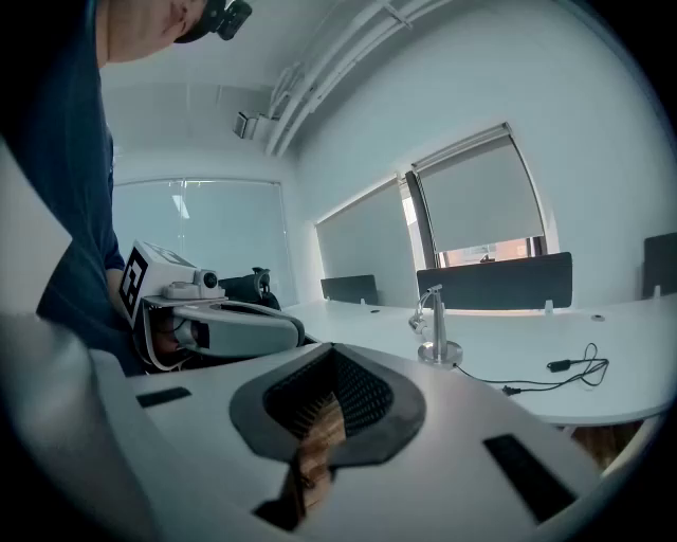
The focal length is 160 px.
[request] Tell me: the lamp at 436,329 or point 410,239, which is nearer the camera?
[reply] The lamp at 436,329 is closest.
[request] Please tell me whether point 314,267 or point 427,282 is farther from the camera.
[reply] Point 314,267 is the farther one.
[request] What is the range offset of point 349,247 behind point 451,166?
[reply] 0.804 m farther.
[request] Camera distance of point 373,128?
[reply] 1.036 m or so.
